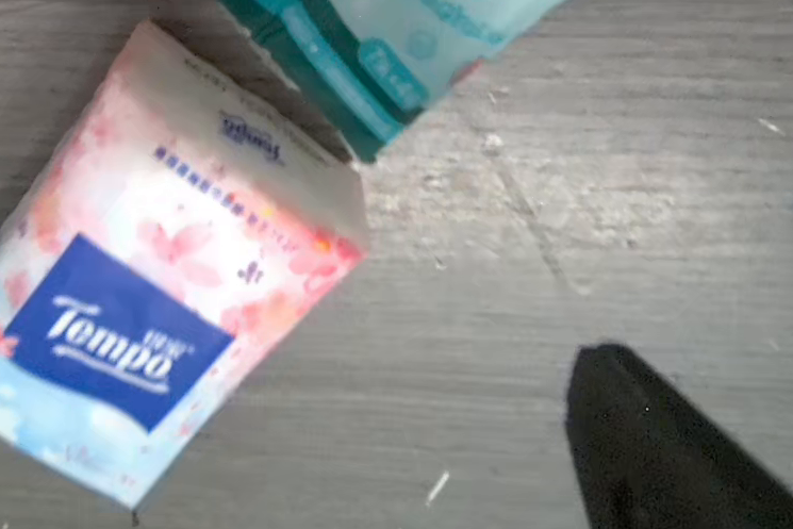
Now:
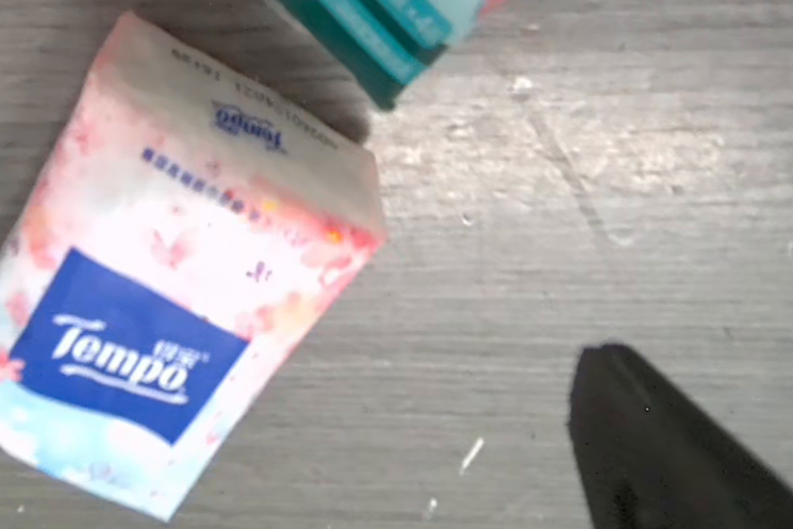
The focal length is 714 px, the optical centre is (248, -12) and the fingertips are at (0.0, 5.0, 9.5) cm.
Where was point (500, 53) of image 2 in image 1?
[474, 112]
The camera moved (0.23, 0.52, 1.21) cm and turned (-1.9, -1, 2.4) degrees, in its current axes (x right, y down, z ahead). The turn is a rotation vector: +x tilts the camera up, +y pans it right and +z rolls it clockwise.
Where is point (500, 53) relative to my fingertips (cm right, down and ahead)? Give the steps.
Match in image 1: (474, 112)
Lens distortion: small, but non-square pixels can throw off triangulation
Estimated depth ≈ 12.6 cm
Right of the camera = (x - centre x) · depth / focal length = (500 - 248) · 12.6 / 714 = 4.4 cm
Down from the camera = (y - centre y) · depth / focal length = (53 - (-12)) · 12.6 / 714 = 1.1 cm
Offset = (right, down, depth) - fingertips = (4.4, 1.1, 12.6) - (0.0, 5.0, 9.5) = (4.4, -3.9, 3.1) cm
Between the fingers? no
